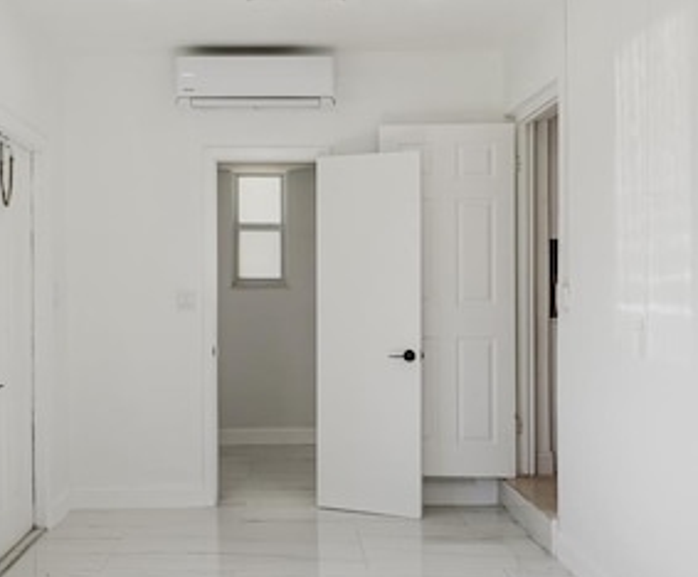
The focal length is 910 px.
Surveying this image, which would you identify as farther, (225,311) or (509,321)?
(225,311)

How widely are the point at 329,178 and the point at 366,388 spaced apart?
3.89ft

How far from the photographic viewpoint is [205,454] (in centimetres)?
516

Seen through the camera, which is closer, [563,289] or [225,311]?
[563,289]

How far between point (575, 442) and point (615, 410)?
0.52 metres

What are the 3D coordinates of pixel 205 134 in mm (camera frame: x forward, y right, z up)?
(5086, -815, 876)

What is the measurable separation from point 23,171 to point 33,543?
1818mm

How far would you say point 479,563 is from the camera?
4164mm

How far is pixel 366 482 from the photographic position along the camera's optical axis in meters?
5.06

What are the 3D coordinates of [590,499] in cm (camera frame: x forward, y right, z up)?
(385, 99, -87)

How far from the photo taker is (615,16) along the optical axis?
342 centimetres

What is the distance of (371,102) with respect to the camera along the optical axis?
5.16 metres

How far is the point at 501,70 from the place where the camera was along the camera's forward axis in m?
5.16

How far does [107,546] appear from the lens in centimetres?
436

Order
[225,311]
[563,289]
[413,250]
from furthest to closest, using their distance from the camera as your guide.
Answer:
1. [225,311]
2. [413,250]
3. [563,289]

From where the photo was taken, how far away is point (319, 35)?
187 inches

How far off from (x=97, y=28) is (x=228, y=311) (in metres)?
2.95

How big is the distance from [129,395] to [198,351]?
0.46m

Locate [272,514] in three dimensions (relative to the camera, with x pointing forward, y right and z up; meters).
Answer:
(5.04, -0.43, -1.24)

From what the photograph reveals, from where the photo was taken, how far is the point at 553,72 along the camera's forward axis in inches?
166

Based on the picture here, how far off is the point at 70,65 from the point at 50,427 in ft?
6.59

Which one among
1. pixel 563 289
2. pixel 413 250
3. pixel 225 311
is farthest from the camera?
pixel 225 311

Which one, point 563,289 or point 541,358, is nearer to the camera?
point 563,289
